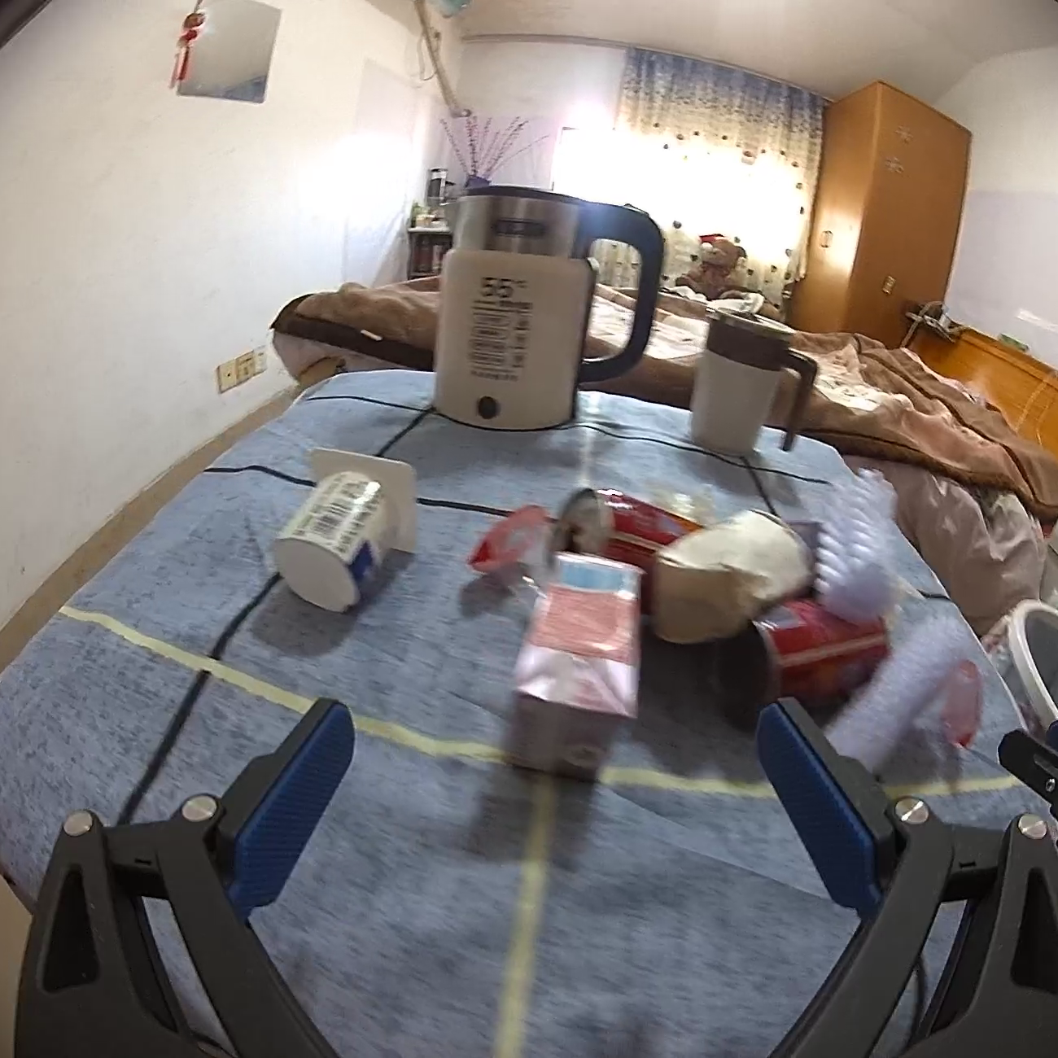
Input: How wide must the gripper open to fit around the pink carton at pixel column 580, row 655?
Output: I'd say 3.8 centimeters.
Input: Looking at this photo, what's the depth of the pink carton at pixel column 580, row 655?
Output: Close to 15.8 centimeters.
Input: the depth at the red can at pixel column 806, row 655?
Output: 18.4 centimeters from the camera.
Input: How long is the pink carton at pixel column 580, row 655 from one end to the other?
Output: Approximately 8.2 centimeters.
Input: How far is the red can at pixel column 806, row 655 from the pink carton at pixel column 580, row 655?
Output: Roughly 9.9 centimeters.
